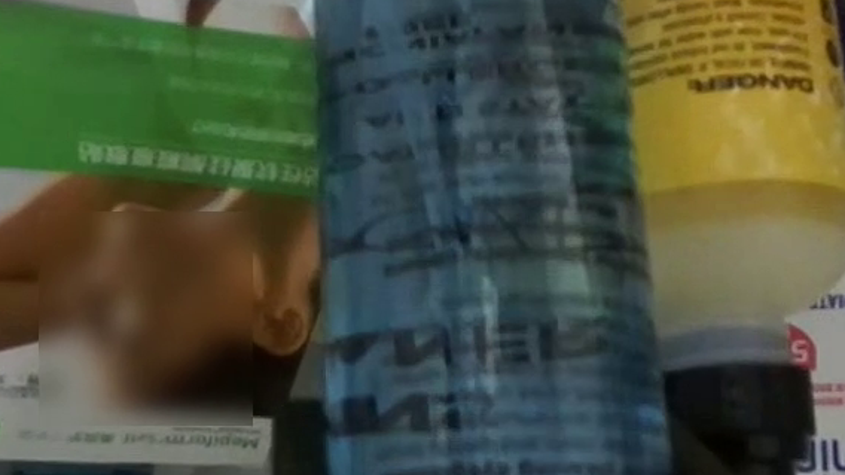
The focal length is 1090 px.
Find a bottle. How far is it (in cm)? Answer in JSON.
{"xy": [494, 393], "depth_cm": 13.2}
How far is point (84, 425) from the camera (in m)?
0.292
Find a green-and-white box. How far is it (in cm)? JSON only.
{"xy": [124, 237], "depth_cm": 24.9}
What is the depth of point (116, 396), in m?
0.287
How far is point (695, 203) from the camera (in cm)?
16.6
